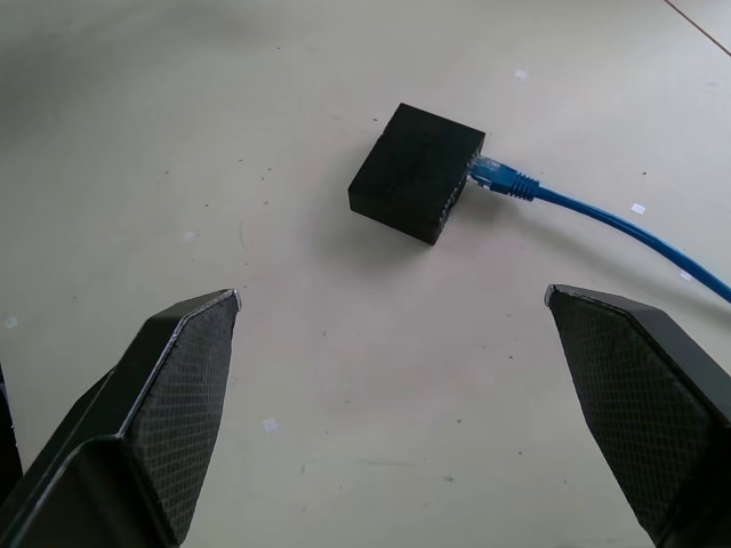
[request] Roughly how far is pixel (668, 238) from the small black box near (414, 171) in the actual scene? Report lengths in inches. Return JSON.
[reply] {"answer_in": 4.5}
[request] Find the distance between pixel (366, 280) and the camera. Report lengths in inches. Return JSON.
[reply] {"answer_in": 7.8}
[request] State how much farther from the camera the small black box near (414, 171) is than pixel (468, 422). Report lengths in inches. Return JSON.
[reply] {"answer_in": 1.2}
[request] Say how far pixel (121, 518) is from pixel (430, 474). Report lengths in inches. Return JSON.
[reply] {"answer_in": 4.9}
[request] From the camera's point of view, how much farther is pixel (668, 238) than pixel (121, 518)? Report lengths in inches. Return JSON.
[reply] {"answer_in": 5.4}
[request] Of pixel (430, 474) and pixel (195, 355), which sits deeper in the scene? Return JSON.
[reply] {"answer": "pixel (430, 474)"}
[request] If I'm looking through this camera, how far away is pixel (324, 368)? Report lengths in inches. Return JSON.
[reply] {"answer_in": 7.2}
